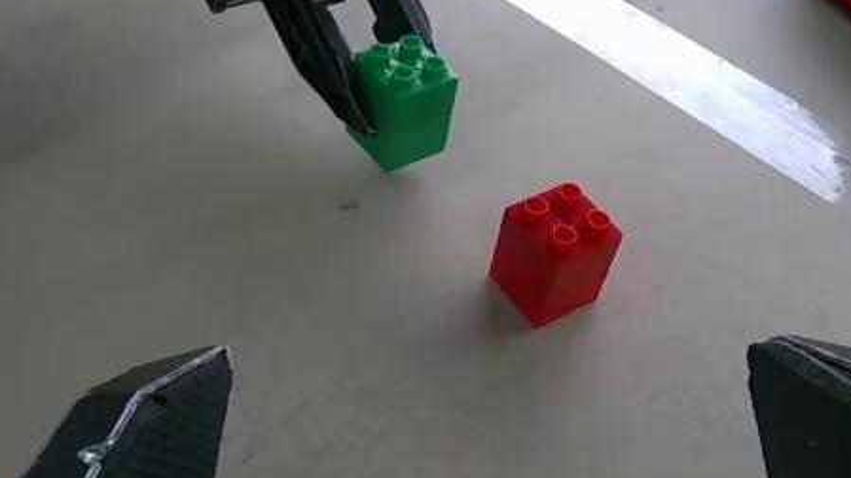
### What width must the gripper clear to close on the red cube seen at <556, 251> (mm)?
About 46 mm.

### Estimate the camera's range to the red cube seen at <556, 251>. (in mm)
Depth: 249 mm.

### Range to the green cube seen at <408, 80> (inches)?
About 11.0 in from the camera.

